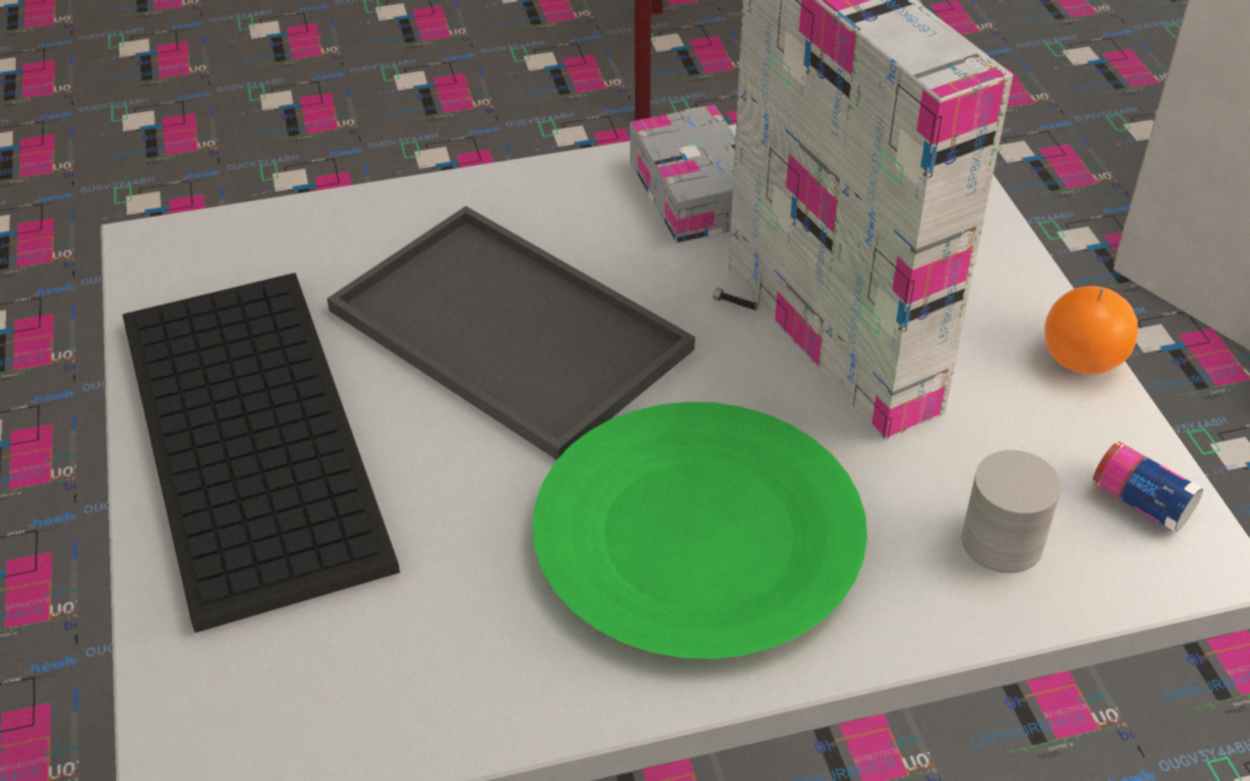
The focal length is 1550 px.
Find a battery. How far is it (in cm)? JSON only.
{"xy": [1147, 485], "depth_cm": 99.3}
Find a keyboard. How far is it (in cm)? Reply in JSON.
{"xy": [254, 453], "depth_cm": 103.9}
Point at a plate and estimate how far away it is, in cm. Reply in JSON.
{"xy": [699, 530], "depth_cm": 100.1}
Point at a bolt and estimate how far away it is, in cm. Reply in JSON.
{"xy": [733, 299], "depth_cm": 115.7}
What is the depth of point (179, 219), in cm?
124.0
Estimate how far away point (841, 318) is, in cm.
105.5
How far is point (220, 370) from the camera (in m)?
1.091
